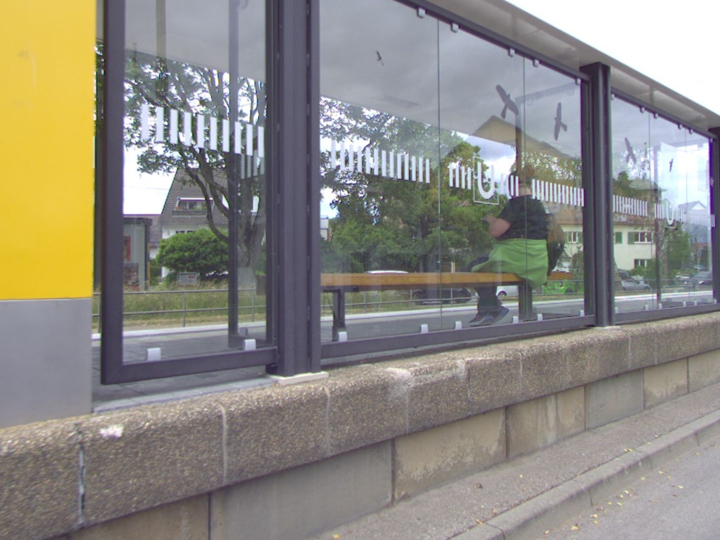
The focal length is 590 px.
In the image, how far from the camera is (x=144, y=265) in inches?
2482

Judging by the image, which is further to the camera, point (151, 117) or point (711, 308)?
point (711, 308)

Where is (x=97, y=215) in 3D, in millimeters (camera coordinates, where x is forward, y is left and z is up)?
(2269, 1054, 213)

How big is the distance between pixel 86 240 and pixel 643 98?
21.2 feet

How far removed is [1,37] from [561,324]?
14.5 ft

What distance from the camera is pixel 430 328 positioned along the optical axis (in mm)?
5068

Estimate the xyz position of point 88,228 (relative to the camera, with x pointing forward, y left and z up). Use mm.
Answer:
(2255, 1083, 159)

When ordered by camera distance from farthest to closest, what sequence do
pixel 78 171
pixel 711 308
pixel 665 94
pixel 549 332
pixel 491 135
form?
pixel 491 135, pixel 711 308, pixel 665 94, pixel 549 332, pixel 78 171

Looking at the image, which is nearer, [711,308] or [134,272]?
[134,272]

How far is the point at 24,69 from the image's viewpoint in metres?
2.06

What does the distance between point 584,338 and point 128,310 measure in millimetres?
3604

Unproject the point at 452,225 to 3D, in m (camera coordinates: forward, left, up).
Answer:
(3.75, -0.56, 0.27)

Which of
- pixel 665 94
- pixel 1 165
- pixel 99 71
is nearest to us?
pixel 1 165

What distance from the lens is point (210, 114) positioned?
273cm

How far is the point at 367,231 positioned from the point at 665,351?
131ft

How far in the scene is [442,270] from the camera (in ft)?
14.5

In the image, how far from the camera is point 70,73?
2172 millimetres

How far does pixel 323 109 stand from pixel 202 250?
1493 inches

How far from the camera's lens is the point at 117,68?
2358 mm

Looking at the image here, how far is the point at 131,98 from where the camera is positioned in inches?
94.6

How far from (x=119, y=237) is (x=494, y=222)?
3.37 m

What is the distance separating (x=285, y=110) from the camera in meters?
2.99
